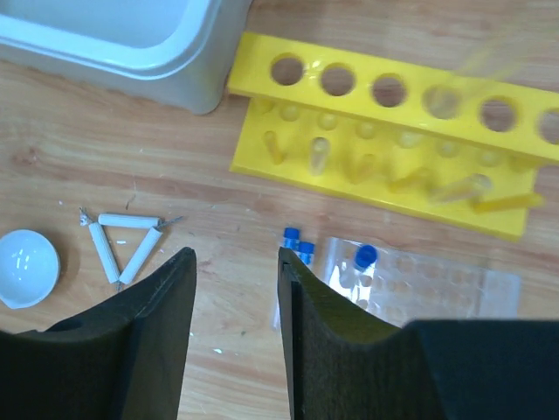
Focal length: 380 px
Operator: To get rid of the white round dish at 24,258 with a single half-width crop, which side should I cut away, left or right?
[a] left
[b] right
Robot: [a]
Operator: Is the horizontal gap from the yellow test tube rack at 410,155 to the left edge bigger than half the image width?
[a] yes
[b] no
Robot: [a]
Operator: If this photo were rotated 360 degrees, which side would the yellow test tube rack at 410,155 be on, left or right?
[a] left
[b] right
Robot: [b]
